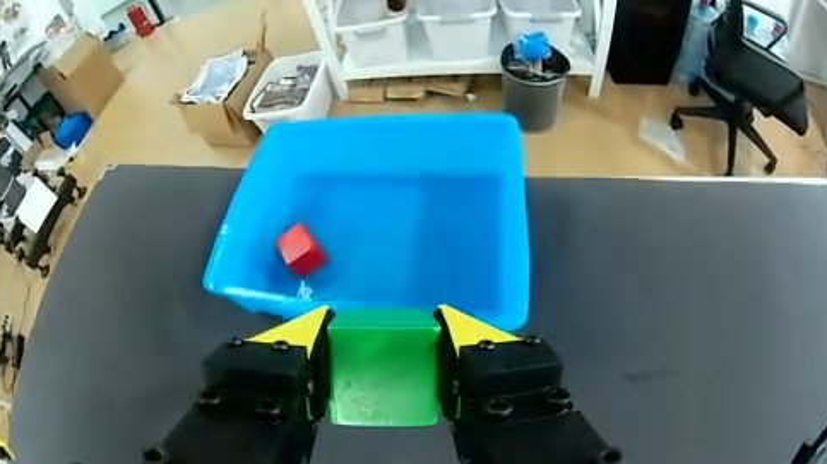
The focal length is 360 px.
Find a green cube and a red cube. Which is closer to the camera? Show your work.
Green cube: at (382, 372), depth ≈ 9.1 cm
Red cube: at (302, 249), depth ≈ 28.4 cm
Comparison: 9.1 < 28.4
Closer: green cube
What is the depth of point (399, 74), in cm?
146.7
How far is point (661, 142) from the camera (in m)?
1.141
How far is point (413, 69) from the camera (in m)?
1.425
